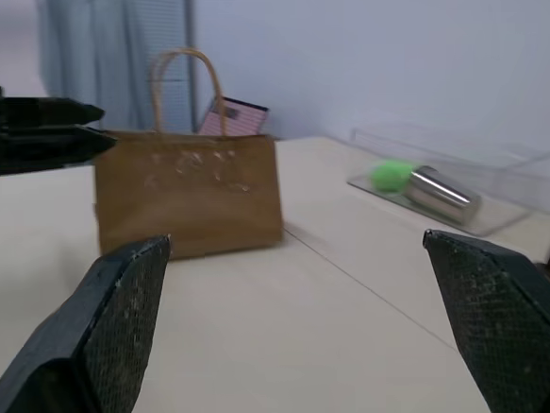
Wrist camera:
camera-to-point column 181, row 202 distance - 386 mm
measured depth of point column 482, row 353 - 77 mm
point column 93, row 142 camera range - 293 mm
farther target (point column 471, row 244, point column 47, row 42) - point column 47, row 42
